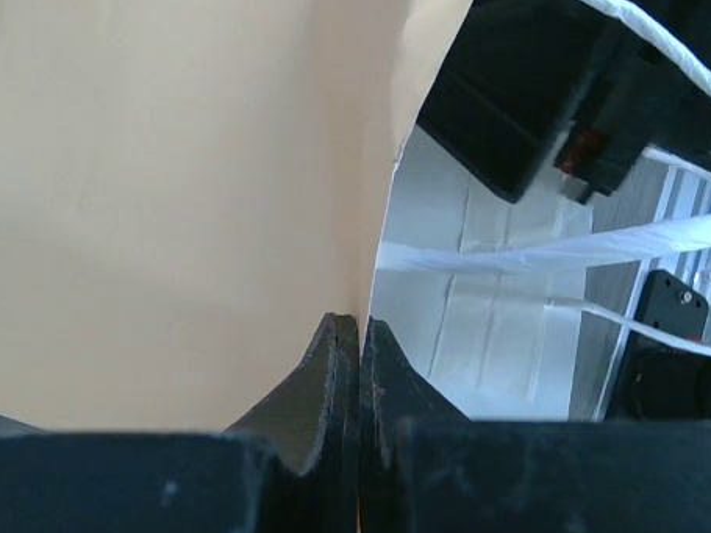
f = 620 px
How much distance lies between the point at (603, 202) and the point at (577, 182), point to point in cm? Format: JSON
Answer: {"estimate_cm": 33.3}
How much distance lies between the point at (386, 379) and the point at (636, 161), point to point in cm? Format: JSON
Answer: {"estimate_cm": 12.6}
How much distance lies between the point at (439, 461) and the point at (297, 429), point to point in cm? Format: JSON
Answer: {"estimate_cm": 5.0}
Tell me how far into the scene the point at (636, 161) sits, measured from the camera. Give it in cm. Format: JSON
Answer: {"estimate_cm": 18.3}
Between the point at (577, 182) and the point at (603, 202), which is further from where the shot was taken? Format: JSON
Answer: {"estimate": "point at (603, 202)"}
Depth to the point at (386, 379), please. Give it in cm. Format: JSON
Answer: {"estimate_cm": 10.1}
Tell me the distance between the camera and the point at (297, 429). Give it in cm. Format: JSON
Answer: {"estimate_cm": 8.1}
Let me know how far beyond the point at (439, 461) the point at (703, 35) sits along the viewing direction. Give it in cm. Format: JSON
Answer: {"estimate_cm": 12.5}
